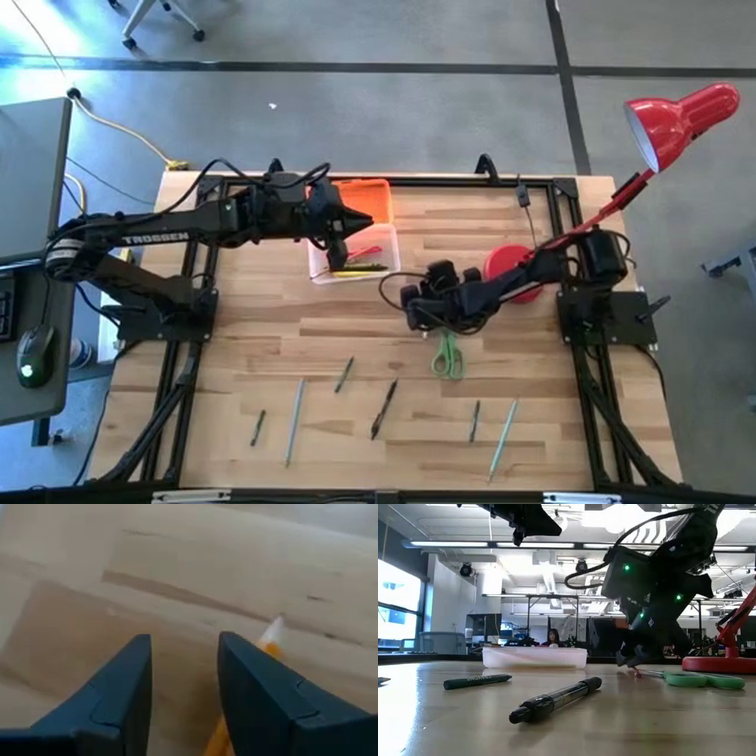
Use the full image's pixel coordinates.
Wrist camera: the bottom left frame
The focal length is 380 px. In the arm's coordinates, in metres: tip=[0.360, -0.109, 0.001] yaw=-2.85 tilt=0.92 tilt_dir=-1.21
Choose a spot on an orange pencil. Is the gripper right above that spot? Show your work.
Orange pencil: pixel (269, 635)
Going straight down, the gripper lands at: (181, 658)
Error right in the picture ≈ 0.028 m
Error up in the picture ≈ 0.007 m
Picture right, in the arm's axes = (cos(yaw), sin(yaw)) = (cos(-2.85), sin(-2.85)) = (-0.958, -0.287)
Picture up, in the arm's axes = (-sin(yaw), cos(yaw)) = (0.287, -0.958)
Move = error right × picture right + error up × picture up = 0.028 × (-0.958, -0.287) + 0.007 × (0.287, -0.958) = (-0.025, -0.015) m
Target = tip + move = (0.360, -0.109) + (-0.025, -0.015) = (0.335, -0.124) m
Length of the move = √((-0.025)² + (-0.015)²) = 0.029 m
Lined up (within 0.02 m)? 0.029 ≥ 0.02, so no
